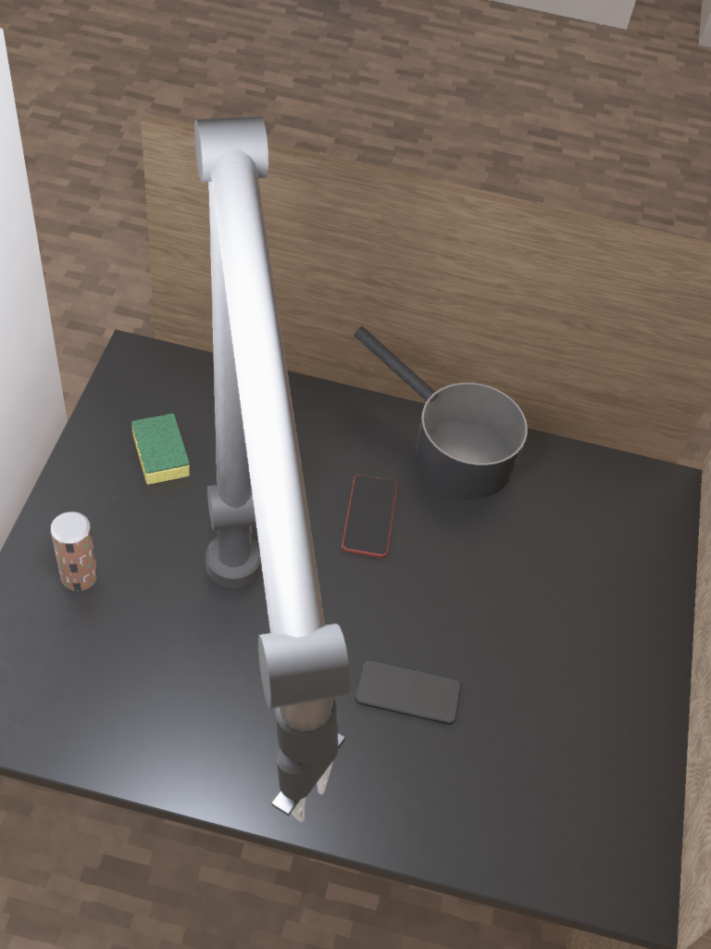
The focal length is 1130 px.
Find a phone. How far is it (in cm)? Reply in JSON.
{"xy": [369, 516], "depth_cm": 177.8}
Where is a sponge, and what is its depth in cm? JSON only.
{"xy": [160, 449], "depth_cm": 178.6}
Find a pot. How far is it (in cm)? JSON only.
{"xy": [461, 431], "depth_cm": 190.8}
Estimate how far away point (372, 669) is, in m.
1.617
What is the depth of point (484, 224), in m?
1.883
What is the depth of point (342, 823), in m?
1.486
